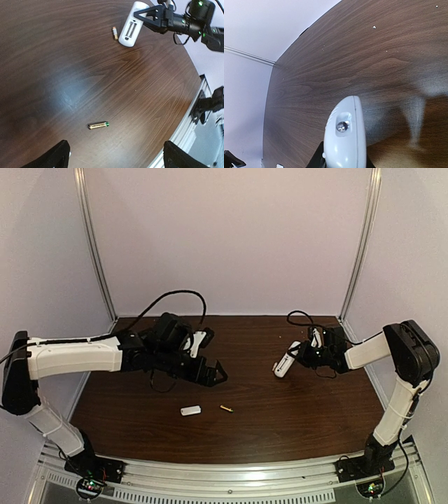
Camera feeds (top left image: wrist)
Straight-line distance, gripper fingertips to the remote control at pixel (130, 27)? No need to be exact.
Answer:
The gap is 12 in.
